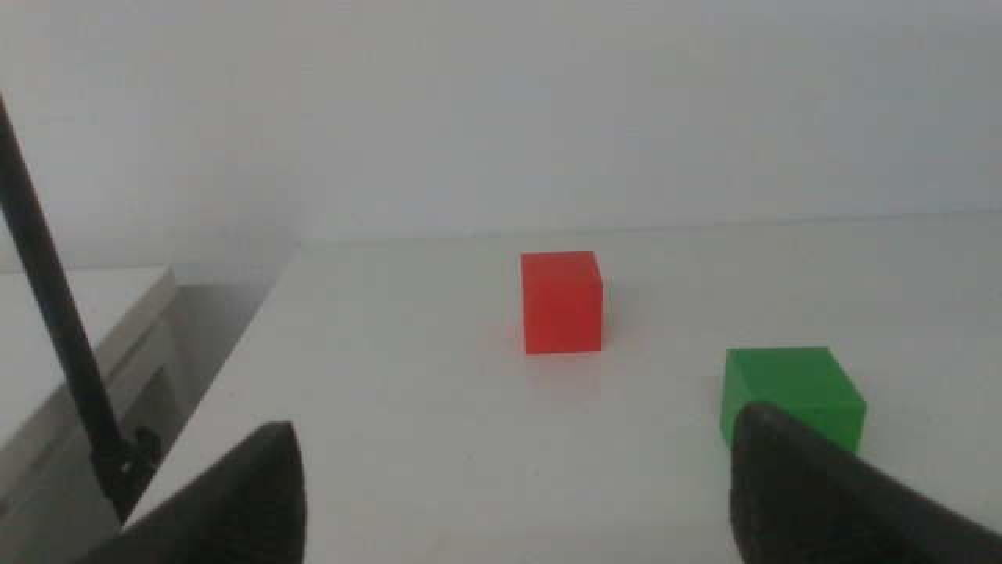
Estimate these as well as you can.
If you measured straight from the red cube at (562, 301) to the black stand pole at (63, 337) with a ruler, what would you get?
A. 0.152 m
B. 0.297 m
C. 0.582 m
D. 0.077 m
B. 0.297 m
